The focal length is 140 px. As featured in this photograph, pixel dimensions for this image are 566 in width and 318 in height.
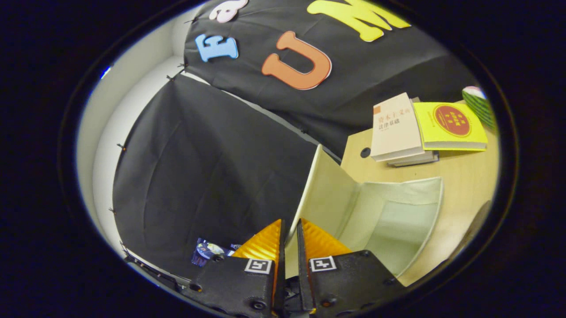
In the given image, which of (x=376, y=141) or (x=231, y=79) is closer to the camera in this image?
(x=376, y=141)

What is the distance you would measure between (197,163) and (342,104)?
0.937m

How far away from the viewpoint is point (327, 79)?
0.526 meters

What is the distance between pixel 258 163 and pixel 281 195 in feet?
0.952

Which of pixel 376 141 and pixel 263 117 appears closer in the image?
pixel 376 141

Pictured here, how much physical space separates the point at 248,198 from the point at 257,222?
226 mm

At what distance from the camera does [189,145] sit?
78.0 centimetres

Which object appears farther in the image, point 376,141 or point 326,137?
point 326,137

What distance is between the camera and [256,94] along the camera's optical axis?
748mm

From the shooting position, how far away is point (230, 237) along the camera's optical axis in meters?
0.839

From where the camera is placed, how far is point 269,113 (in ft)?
2.841

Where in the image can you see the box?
[398, 221]

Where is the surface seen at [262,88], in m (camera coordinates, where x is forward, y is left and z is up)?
(0.711, 0.139, 0.478)

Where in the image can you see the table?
(464,176)

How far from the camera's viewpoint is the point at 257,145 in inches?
34.15

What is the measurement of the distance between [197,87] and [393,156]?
118.9 centimetres

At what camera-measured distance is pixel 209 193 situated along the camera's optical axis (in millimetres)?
816

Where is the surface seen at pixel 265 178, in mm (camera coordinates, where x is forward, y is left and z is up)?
(902, 141, -127)

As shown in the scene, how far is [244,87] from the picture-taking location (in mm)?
726
